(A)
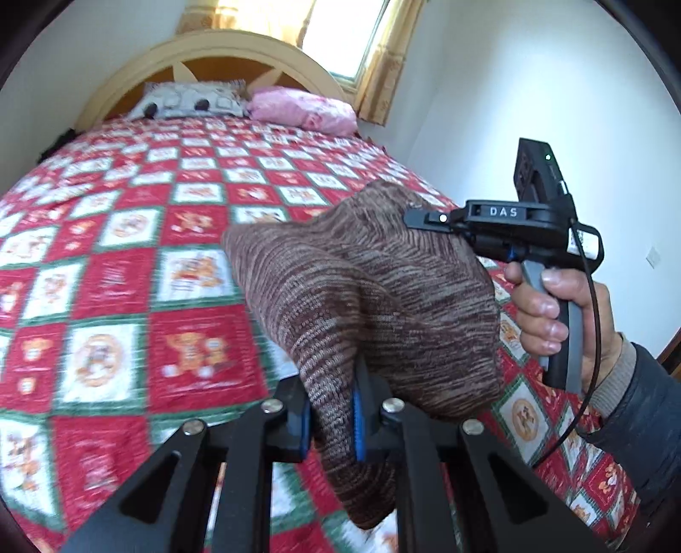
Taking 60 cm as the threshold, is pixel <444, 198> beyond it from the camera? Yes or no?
yes
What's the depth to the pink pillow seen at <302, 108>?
approx. 110.0 cm
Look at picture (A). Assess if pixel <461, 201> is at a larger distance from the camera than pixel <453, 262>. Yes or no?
yes
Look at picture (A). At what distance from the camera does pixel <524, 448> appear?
approx. 17.1 cm
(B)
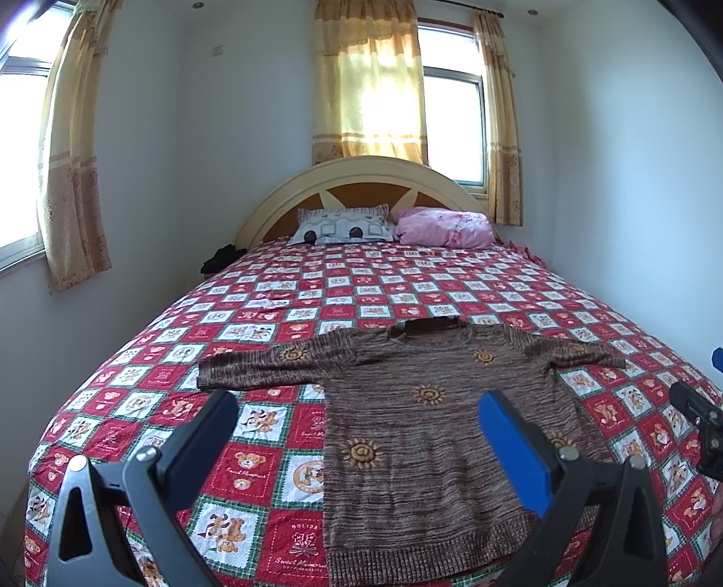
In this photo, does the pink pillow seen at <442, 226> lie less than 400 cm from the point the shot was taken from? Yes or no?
yes
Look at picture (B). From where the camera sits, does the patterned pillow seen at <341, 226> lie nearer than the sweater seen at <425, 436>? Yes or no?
no
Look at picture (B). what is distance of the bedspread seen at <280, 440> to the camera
approx. 35.2 cm
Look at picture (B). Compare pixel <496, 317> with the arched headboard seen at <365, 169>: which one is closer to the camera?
pixel <496, 317>
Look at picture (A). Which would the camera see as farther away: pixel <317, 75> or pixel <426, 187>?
pixel <317, 75>
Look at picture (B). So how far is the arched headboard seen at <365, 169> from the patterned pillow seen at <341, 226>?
approx. 48.7 cm
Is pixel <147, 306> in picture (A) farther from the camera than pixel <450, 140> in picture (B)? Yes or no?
no
